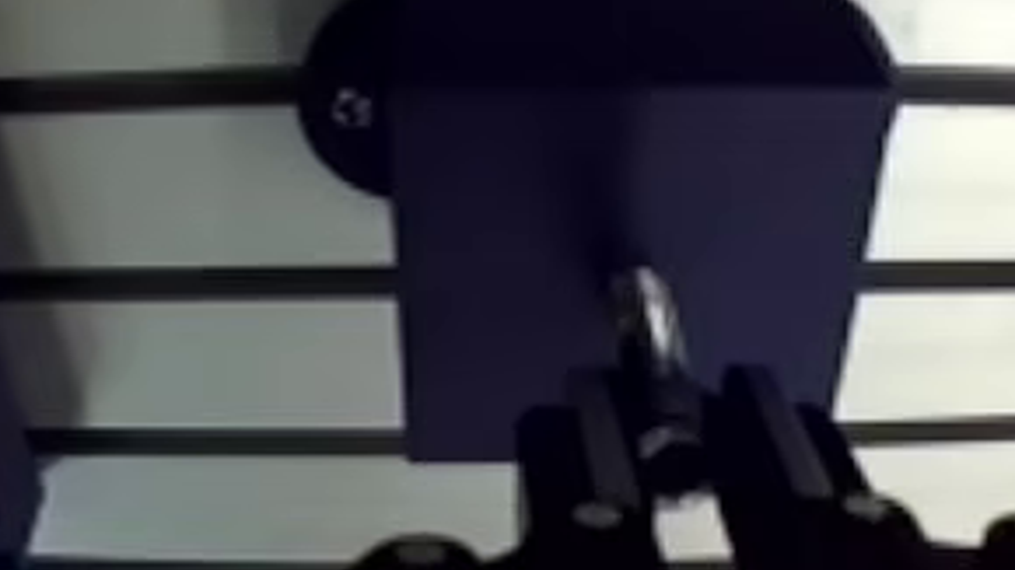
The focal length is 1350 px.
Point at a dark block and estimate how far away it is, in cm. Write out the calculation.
Location: (642, 64)
Opposite edges: (397, 187), (873, 182)
Size in the image = √((873 − 397)² + (187 − 182)²) = 476 px
Actual size ≈ 7.2 cm
Depth = focal length × actual size ÷ size in the image = 1350 × 7.2 ÷ 476 = 20.4 cm
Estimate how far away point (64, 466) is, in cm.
33.7
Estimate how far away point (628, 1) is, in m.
0.211
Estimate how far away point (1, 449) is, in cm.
30.6
